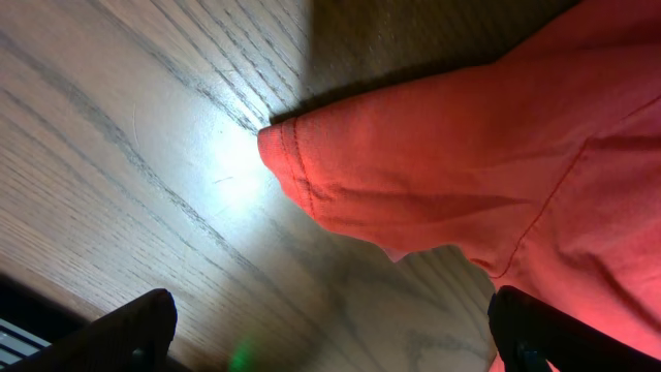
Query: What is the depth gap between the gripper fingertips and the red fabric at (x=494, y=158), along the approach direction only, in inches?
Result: 3.1 inches.
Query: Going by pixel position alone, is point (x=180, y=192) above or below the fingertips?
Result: Above.
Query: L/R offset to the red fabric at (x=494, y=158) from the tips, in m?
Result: 0.078 metres to the right.
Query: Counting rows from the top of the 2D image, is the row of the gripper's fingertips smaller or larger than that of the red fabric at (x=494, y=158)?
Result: Larger.
